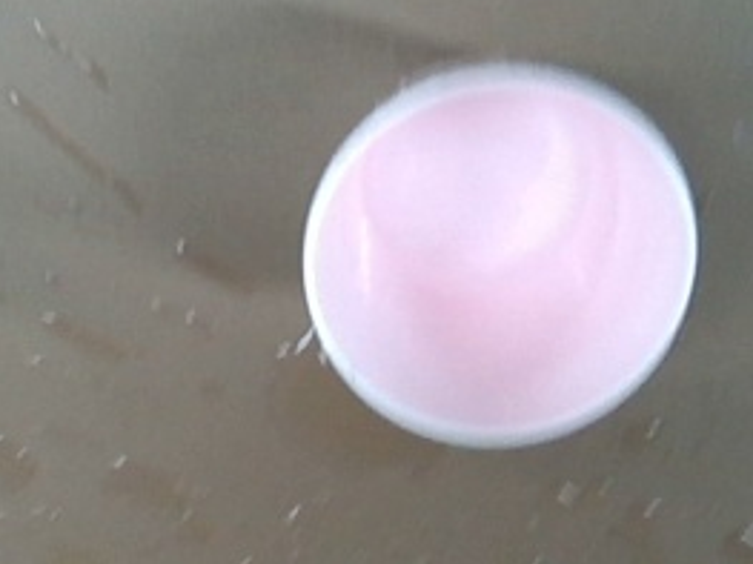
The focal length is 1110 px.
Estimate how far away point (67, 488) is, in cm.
33.8
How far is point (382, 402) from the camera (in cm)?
23.2
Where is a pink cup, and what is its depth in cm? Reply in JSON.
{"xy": [499, 227], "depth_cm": 29.4}
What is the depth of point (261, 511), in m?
0.341
